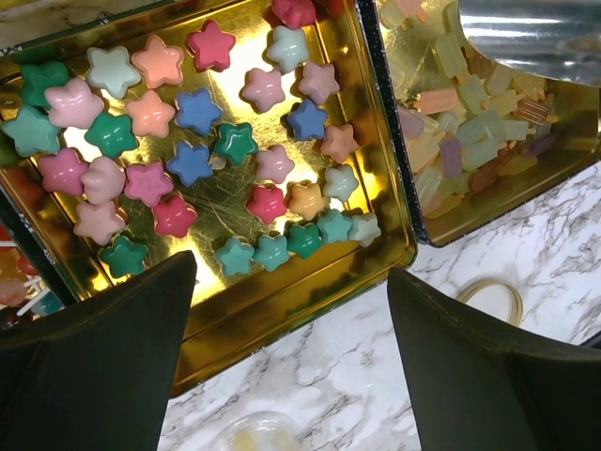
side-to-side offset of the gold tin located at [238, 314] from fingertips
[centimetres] Approximately 3.5 centimetres to the left.
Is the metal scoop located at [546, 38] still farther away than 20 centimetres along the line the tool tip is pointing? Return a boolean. False
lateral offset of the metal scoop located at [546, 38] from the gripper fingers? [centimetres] About 13.6 centimetres to the right, I think.
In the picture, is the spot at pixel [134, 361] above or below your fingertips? In the picture, the spot at pixel [134, 361] is below the fingertips.
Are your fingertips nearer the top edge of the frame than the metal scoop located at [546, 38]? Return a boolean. False.
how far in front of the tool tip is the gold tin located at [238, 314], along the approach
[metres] 0.029 metres from the fingertips.
